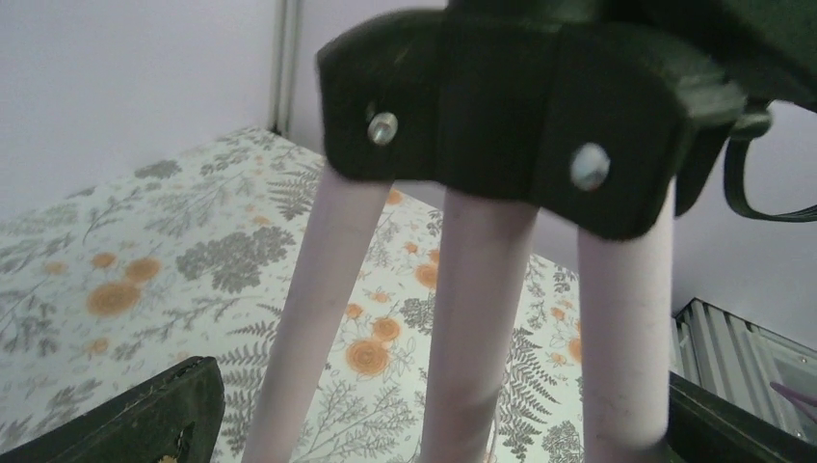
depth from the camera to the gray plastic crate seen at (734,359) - 52.3 cm
